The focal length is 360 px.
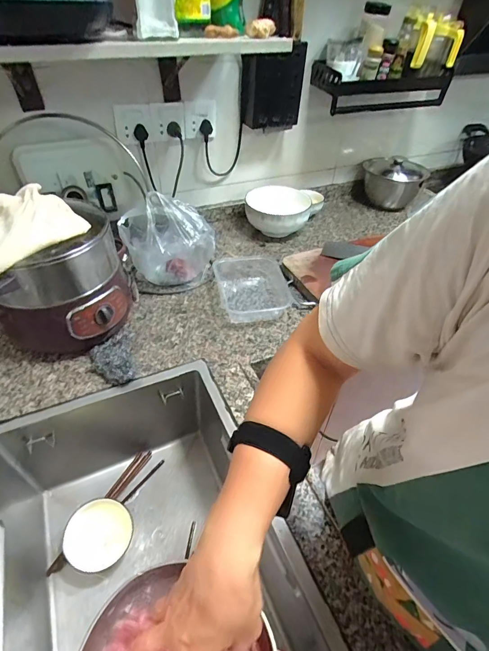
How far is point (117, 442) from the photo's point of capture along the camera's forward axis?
2.543ft

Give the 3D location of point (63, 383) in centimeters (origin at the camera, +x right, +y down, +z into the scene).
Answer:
(-33.5, 10.7, 66.0)

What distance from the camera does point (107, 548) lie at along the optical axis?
0.611 m

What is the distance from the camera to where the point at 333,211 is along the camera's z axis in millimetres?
1225

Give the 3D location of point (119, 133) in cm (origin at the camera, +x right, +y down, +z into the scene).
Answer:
(-31.5, -48.5, 89.7)

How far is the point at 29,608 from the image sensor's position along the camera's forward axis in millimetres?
557

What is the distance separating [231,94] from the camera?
0.930 metres

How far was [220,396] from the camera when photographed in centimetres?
64.4

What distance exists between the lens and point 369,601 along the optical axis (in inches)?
17.04

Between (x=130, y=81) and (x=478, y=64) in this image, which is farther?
(x=478, y=64)

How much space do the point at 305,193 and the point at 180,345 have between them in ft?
2.334

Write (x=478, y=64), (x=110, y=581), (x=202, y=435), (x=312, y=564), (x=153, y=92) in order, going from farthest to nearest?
(x=478, y=64) → (x=153, y=92) → (x=202, y=435) → (x=110, y=581) → (x=312, y=564)

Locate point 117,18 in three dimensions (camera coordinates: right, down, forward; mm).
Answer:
(-254, -613, 711)

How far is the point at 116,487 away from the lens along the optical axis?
28.03 inches

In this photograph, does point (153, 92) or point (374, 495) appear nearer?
point (374, 495)

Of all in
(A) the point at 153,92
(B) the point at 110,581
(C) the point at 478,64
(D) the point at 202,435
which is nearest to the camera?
(B) the point at 110,581

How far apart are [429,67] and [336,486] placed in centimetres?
112.5

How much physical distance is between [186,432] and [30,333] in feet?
1.267

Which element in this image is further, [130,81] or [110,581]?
[130,81]

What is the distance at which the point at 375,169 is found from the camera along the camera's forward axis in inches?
47.80

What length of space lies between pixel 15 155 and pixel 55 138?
0.341 ft

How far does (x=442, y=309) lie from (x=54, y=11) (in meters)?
0.632

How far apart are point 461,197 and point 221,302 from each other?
2.131 feet
